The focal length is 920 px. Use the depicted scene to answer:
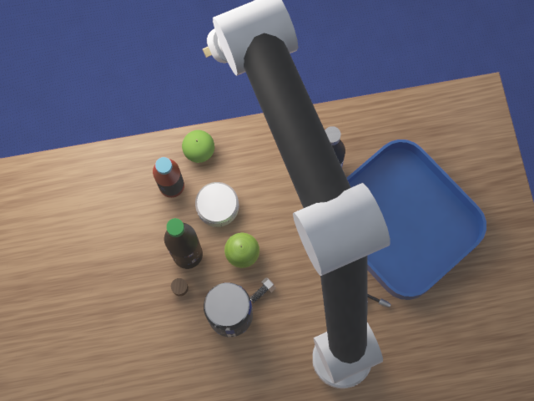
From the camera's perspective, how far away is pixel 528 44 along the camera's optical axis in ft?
9.170

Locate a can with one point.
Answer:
(217, 204)

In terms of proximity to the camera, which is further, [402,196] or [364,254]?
[402,196]

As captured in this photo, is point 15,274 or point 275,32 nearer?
point 275,32

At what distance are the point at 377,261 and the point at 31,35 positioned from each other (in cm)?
152.8

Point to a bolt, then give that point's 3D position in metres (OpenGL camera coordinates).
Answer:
(263, 290), at (-0.007, -0.173, -1.768)

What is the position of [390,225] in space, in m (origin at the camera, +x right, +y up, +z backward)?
(0.244, -0.049, -1.814)

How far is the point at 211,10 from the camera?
9.306ft

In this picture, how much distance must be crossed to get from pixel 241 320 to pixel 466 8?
1579 mm

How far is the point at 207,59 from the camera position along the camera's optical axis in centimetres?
279.4

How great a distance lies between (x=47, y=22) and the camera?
283.1 cm

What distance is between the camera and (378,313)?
1.771m

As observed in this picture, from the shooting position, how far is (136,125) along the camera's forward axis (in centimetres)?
274.0

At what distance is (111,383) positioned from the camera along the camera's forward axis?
1.743 m

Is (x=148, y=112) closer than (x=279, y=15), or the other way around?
(x=279, y=15)

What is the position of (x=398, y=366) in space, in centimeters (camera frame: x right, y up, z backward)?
(25.0, -31.5, -174.5)

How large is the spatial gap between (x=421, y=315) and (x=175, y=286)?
478 mm

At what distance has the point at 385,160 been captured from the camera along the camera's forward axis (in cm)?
184.9

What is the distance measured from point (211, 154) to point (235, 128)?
88mm
